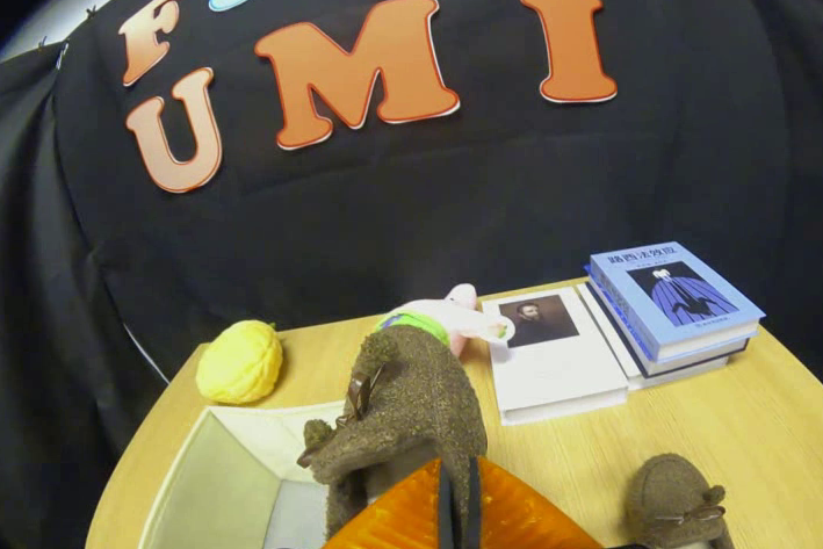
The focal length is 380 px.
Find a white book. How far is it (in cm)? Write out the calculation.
Position in the image: (553, 356)
Endpoints: (491, 364), (607, 342)
Apparent size = √((607 − 491)² + (364 − 342)²) = 118 px
Physical size ≈ 16.0 cm
Distance from the camera = focal length × physical size / apparent size = 380 × 16.0 / 118 = 51.5 cm
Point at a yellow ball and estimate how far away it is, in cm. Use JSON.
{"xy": [240, 361], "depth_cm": 54.0}
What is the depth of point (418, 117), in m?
0.620
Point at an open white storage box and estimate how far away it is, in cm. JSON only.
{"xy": [218, 507], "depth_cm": 26.7}
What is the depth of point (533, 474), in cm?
36.2
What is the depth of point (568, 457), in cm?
37.1
